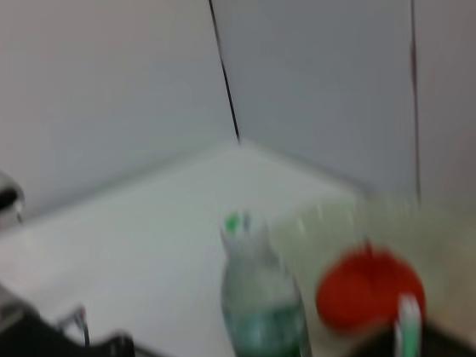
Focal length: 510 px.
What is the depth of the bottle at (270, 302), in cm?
37.4
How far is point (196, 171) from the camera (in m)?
0.863
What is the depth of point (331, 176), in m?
0.741
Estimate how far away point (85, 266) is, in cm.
67.2
